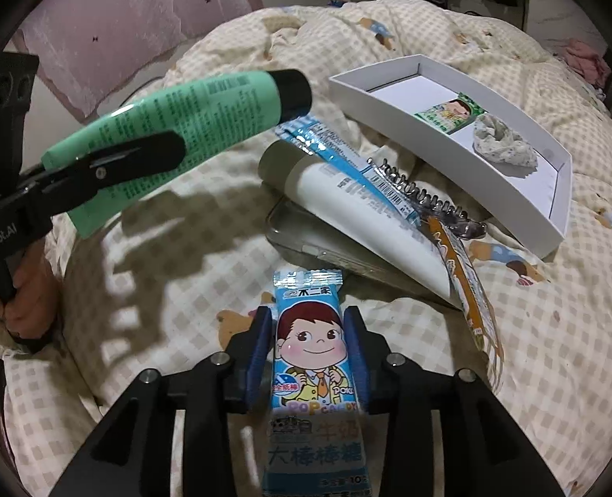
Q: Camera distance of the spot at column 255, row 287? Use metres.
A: 0.14 meters
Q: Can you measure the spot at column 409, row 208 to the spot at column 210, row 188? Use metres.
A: 0.14 meters
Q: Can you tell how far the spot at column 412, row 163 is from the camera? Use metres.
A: 0.23 meters
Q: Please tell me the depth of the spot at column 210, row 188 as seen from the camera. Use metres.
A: 0.15 meters
